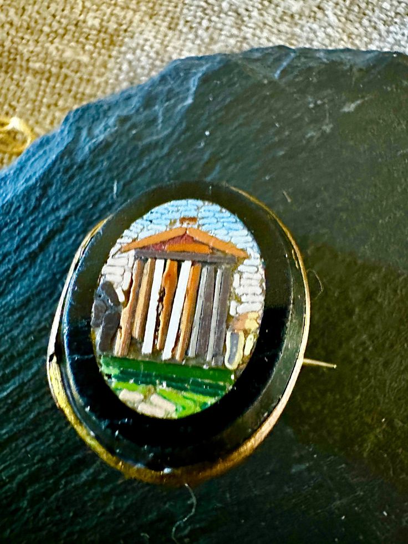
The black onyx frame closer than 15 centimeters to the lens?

yes

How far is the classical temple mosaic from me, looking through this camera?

6.7 centimeters

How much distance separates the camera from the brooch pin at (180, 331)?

6.6 centimeters

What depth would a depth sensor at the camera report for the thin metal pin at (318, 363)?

6.6 centimeters

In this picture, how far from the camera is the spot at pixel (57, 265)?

7.7 centimeters

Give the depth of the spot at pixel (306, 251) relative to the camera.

6.9 centimeters

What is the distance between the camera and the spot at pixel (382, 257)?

6.9 centimeters

